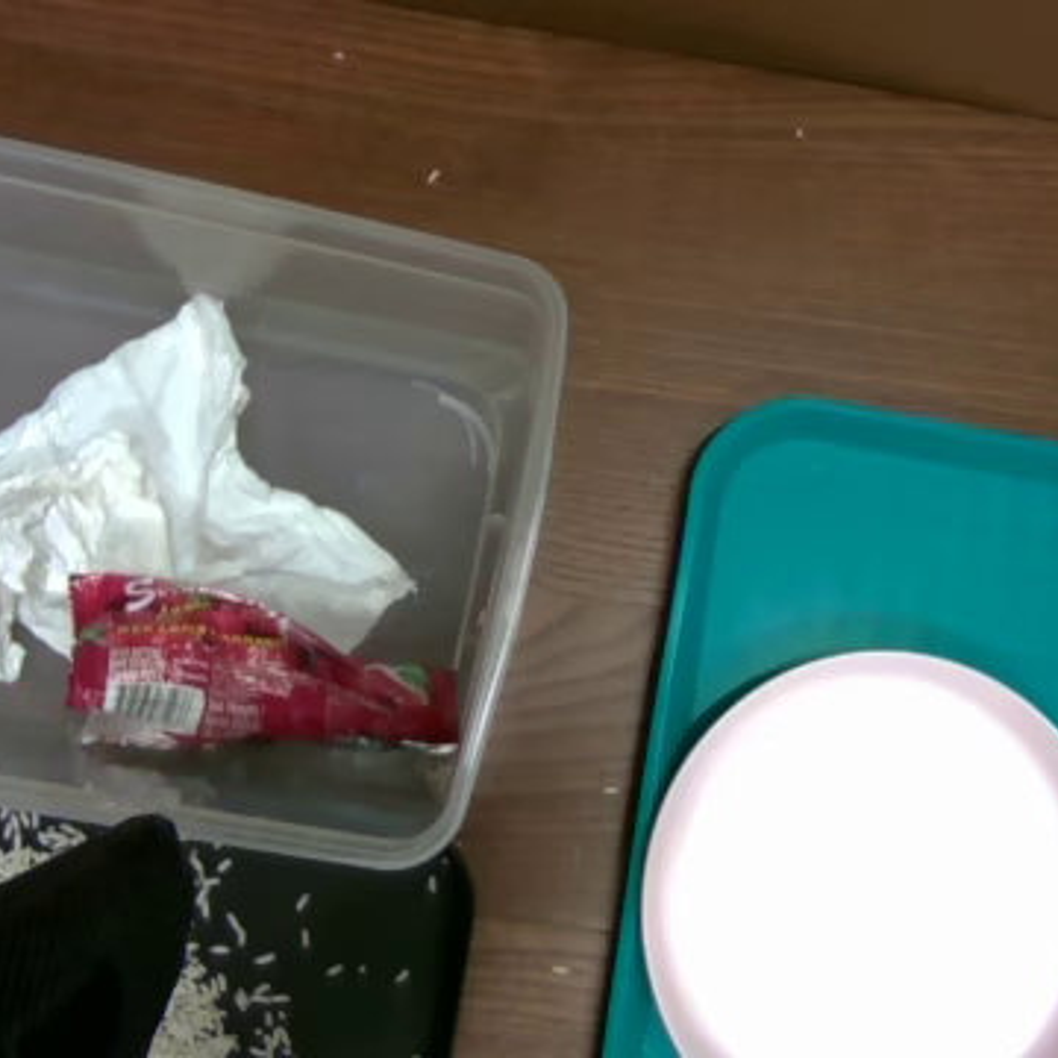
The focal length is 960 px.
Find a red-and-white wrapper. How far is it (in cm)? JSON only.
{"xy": [198, 671], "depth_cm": 32.7}
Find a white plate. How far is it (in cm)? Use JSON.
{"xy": [886, 827], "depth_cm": 37.2}
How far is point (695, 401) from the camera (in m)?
0.401
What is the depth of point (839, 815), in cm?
37.1
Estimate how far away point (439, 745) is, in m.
0.335
